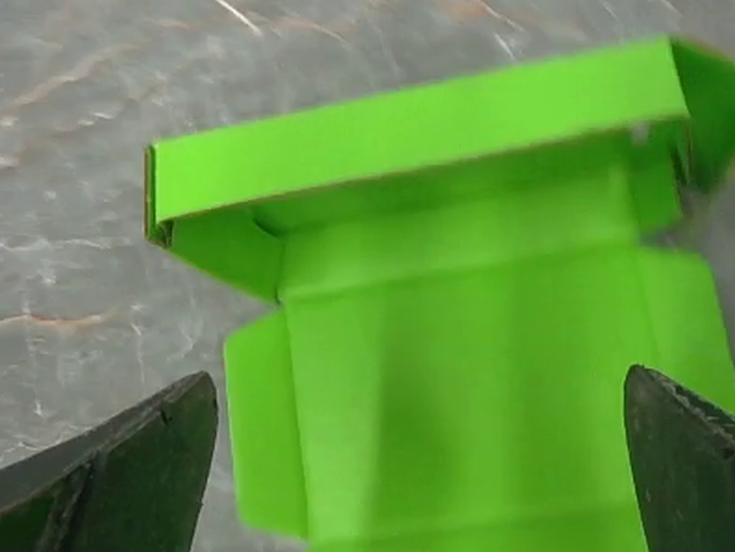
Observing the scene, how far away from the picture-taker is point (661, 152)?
0.218 metres

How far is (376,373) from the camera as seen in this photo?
0.772 ft

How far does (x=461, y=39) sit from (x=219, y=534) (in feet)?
0.613

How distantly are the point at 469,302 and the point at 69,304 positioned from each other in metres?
0.142

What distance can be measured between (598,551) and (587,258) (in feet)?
0.296

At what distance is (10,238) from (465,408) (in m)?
0.178

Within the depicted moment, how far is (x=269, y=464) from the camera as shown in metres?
0.234

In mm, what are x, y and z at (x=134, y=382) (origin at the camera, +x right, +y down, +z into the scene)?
(-79, 37, 254)

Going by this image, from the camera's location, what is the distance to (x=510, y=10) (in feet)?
0.840

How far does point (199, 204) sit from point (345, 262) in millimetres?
81

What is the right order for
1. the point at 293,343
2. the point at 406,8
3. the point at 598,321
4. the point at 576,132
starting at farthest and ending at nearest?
the point at 406,8
the point at 293,343
the point at 598,321
the point at 576,132

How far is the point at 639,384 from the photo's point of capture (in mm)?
139

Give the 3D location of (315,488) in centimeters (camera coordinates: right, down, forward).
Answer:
(-1.6, 6.8, 23.2)

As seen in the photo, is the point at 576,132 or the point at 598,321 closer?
the point at 576,132

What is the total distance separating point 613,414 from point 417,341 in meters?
0.066

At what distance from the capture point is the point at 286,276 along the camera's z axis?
0.814ft

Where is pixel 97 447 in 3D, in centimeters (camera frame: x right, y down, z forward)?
(-3.9, 2.5, 10.8)

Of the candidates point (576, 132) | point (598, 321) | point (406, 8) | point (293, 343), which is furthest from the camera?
point (406, 8)

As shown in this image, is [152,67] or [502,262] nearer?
[502,262]

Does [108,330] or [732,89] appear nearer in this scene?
[732,89]

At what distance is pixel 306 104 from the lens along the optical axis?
0.264 m

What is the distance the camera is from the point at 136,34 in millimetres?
286

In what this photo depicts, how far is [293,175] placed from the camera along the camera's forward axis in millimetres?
170
